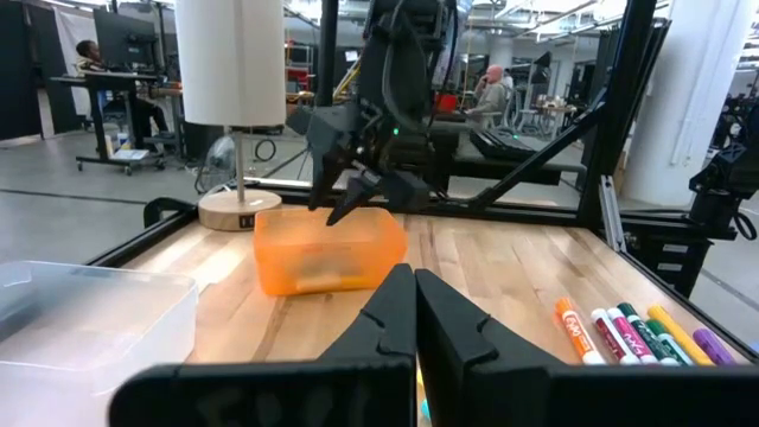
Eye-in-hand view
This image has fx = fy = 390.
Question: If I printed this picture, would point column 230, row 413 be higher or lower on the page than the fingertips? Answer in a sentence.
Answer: In the picture, point column 230, row 413 appears lower than the fingertips.

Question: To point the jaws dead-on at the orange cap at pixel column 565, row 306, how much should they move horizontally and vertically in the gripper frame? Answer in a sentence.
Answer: Move the gripper 176mm right and 165mm down.

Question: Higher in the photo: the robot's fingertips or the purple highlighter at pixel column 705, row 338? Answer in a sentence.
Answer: In the photo, the robot's fingertips appear higher than the purple highlighter at pixel column 705, row 338.

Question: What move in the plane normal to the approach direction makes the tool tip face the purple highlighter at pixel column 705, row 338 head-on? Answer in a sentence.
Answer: Translate 280mm right and 164mm down.

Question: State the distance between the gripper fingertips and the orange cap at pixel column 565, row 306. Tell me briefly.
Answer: 342mm, roughly.

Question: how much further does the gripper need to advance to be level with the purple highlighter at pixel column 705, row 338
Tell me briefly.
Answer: Roughly 189mm.

